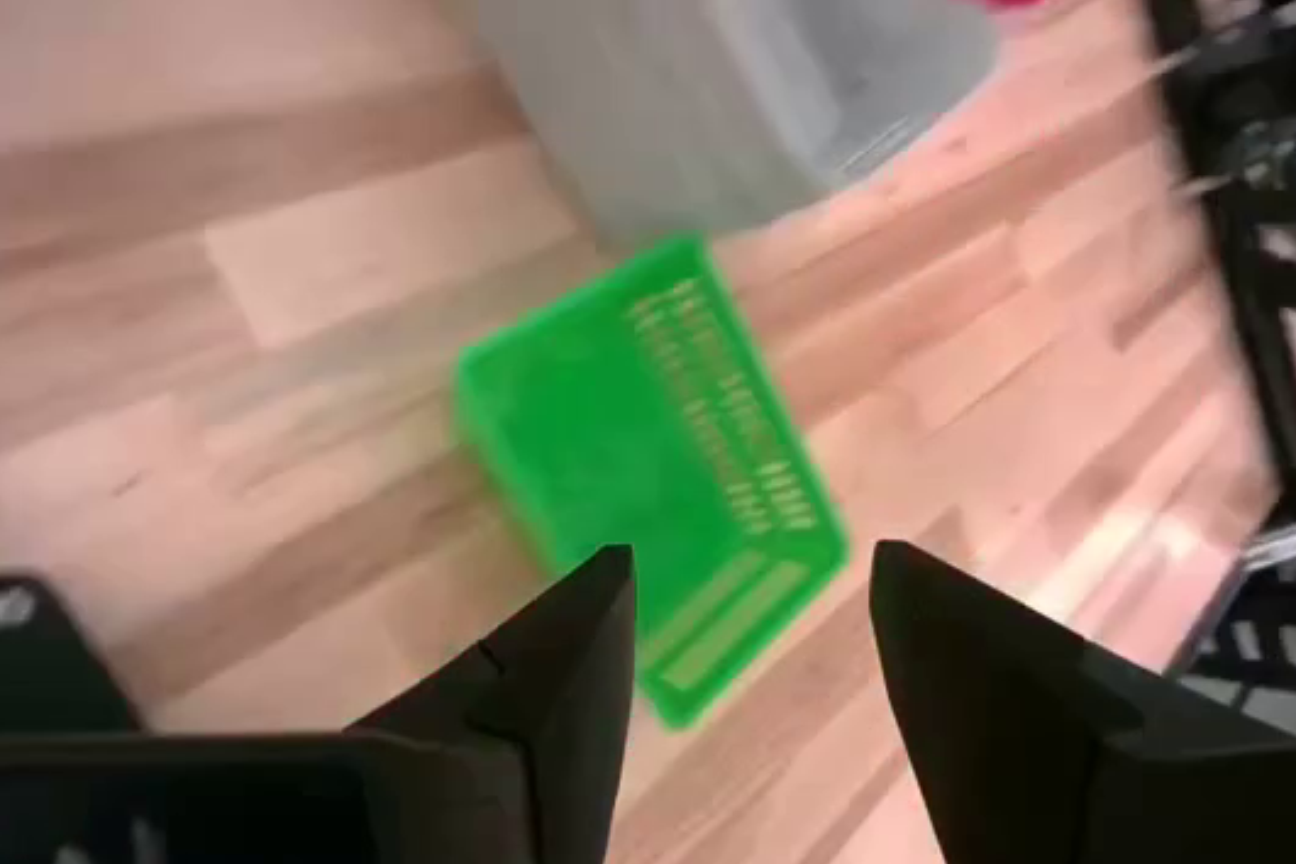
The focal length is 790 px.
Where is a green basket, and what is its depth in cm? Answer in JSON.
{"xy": [628, 430], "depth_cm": 34.2}
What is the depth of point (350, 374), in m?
0.28
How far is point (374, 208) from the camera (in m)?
0.29
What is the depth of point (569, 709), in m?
0.07
